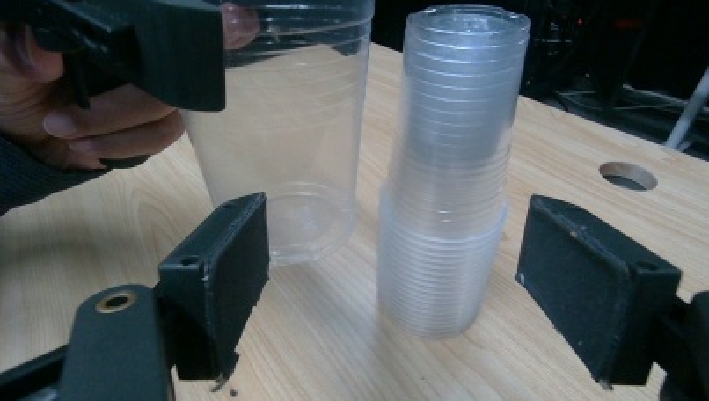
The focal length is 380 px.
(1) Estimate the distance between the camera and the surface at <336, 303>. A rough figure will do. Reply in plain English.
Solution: The camera is separated from the surface at <336, 303> by 27 cm.
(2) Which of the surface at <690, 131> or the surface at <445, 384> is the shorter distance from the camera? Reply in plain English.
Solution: Measured from the camera, the closer of the surface at <690, 131> and the surface at <445, 384> is the surface at <445, 384>.
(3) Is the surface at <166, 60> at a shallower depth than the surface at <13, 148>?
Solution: Yes.
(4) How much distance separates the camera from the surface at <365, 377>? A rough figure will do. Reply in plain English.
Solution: Seen from the camera, the surface at <365, 377> lies at a depth of 23 cm.
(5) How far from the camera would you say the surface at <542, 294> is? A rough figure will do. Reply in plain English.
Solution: Along the camera's viewing axis, the surface at <542, 294> is 9 cm out.
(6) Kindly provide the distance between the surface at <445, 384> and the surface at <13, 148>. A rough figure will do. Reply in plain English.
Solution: Measured point to point, the surface at <445, 384> and the surface at <13, 148> are 26 cm apart.
